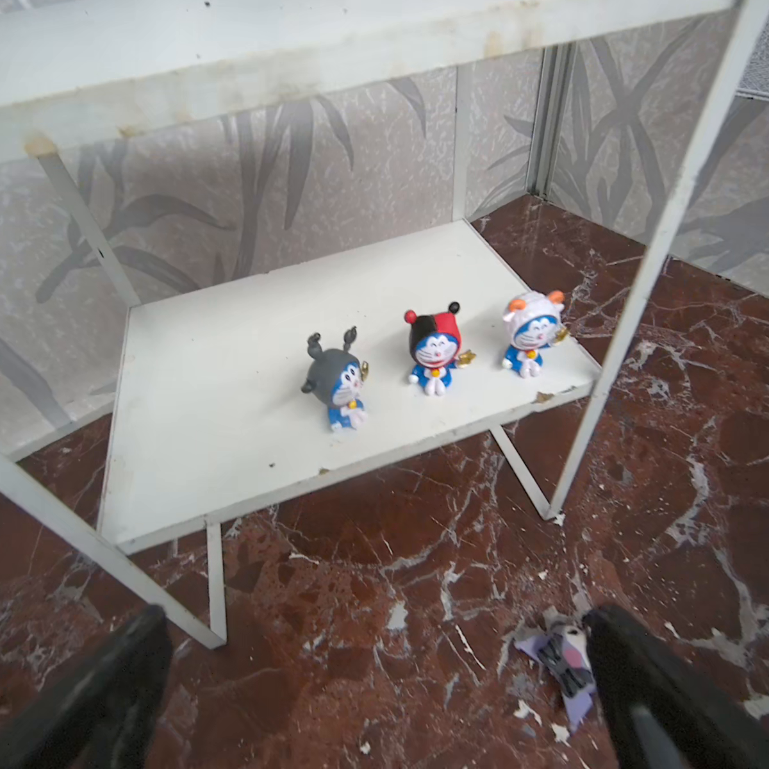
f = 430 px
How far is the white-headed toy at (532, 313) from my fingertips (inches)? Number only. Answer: 7.3
